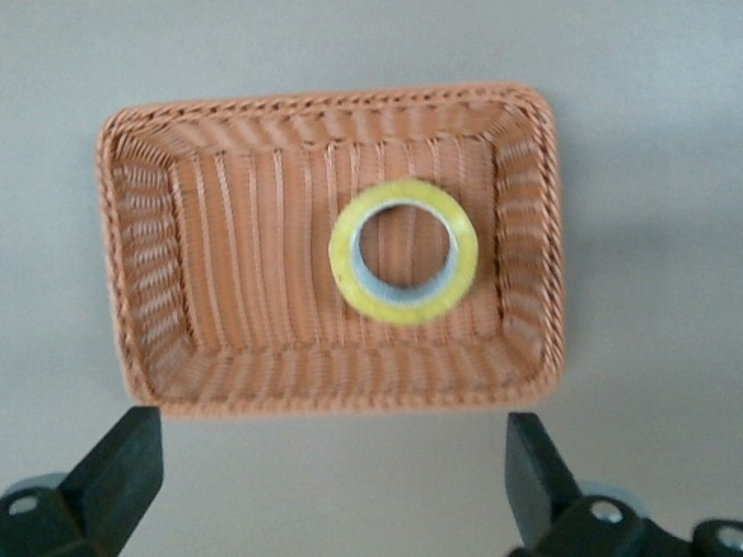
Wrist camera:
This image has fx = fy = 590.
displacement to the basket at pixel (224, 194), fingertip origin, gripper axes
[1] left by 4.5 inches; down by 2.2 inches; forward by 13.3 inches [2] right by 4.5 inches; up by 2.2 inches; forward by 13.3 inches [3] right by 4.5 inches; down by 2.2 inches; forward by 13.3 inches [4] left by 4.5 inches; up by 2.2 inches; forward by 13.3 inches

[4] left by 4.5 inches; up by 2.2 inches; forward by 13.3 inches

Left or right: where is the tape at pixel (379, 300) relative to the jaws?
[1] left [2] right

[2] right

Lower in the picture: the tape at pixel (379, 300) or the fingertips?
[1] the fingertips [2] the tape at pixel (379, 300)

[1] the fingertips

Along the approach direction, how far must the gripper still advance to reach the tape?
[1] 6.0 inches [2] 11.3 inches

[2] 11.3 inches

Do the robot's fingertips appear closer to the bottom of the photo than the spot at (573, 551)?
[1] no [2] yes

[1] no

